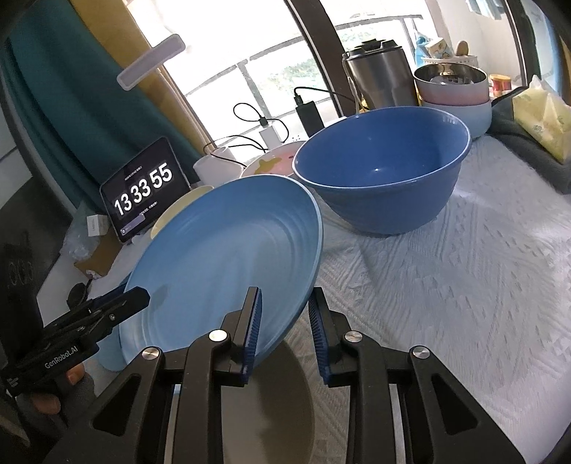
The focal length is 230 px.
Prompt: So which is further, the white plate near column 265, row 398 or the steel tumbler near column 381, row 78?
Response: steel tumbler

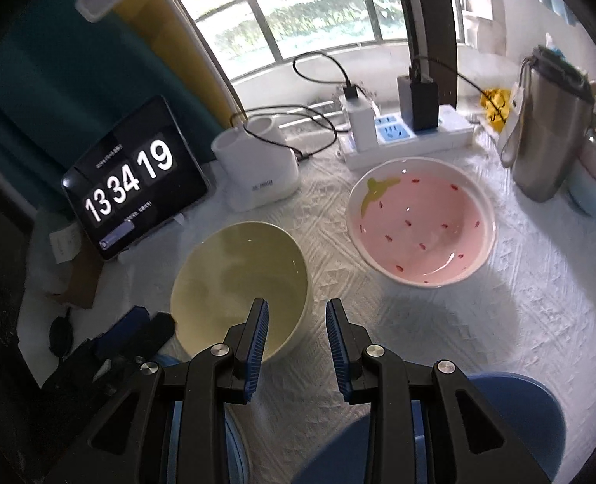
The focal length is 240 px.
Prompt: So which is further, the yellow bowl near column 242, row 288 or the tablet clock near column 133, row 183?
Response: tablet clock

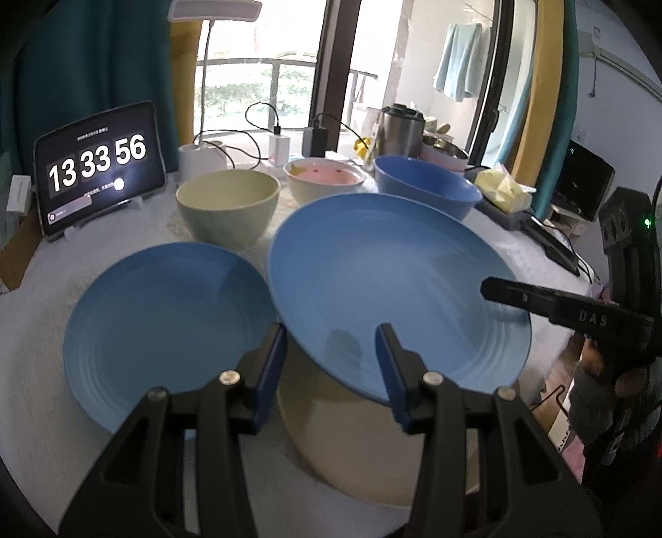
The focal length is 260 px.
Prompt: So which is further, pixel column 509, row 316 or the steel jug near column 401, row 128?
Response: steel jug near column 401, row 128

